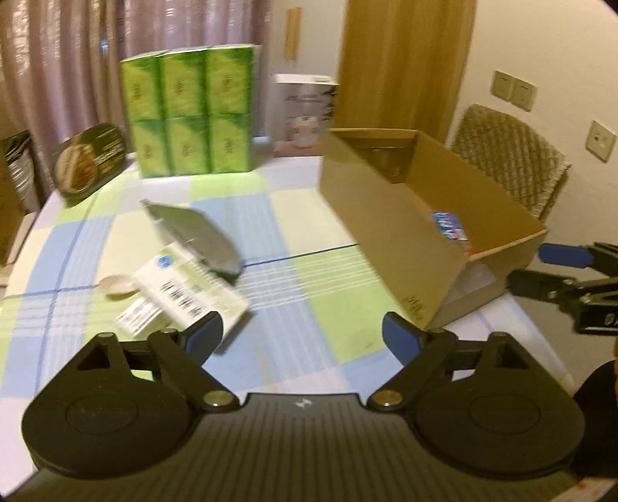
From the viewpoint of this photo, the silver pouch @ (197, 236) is 0.336 meters away.
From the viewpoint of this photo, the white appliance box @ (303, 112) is 0.581 meters away.
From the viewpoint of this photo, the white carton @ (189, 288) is 0.294 meters away.
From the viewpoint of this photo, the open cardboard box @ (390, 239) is 0.348 meters away.
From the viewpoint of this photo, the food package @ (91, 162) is 0.462 meters away.
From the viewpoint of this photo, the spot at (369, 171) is 0.360 meters away.
